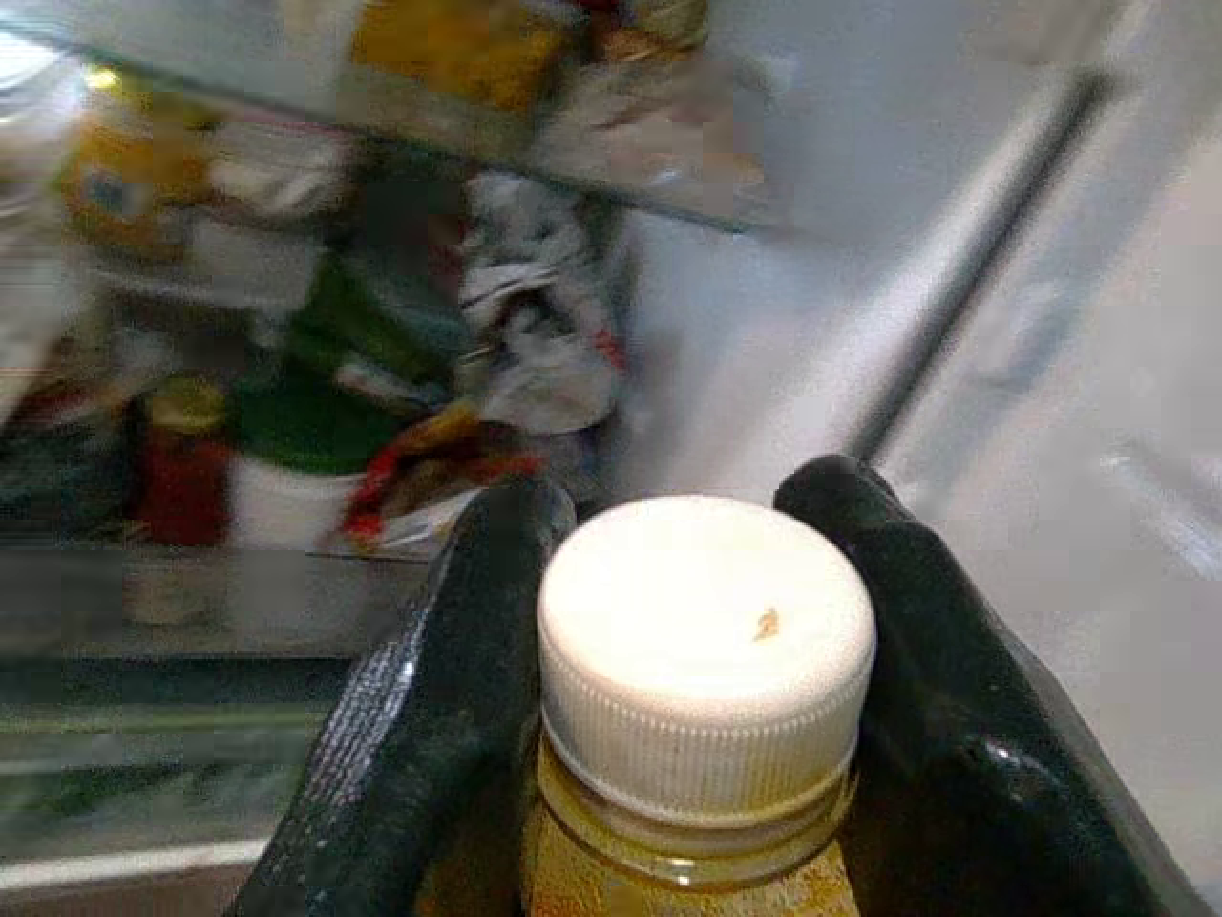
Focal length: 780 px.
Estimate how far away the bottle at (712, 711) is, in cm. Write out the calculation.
Physical size ≈ 2.5 cm
Endpoints: (542, 701), (856, 721)
Size in pixels = √((856 - 542)² + (721 - 701)²) = 315 px
Distance from the camera = focal length · physical size / size in pixels = 780 · 2.5 / 315 = 6.2 cm
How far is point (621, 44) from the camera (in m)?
0.433
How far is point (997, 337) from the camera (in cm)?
25.7
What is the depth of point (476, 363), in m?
0.462
